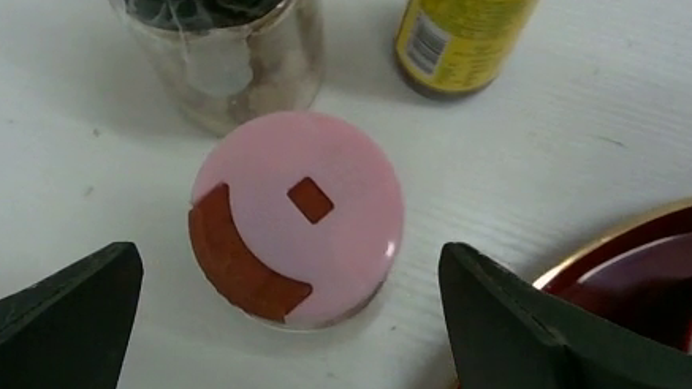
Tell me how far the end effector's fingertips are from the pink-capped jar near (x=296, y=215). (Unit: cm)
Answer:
Approximately 2.2 centimeters.
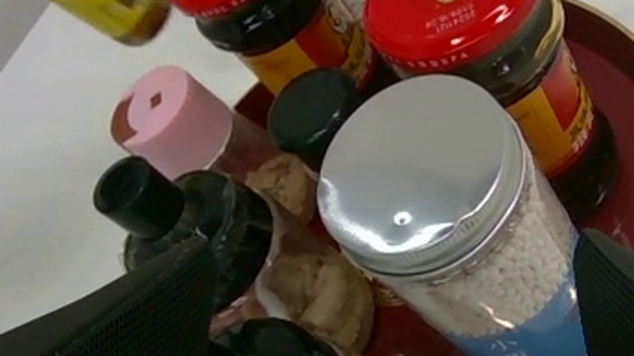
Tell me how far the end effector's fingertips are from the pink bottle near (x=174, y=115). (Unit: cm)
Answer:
Approximately 21.0 centimeters.
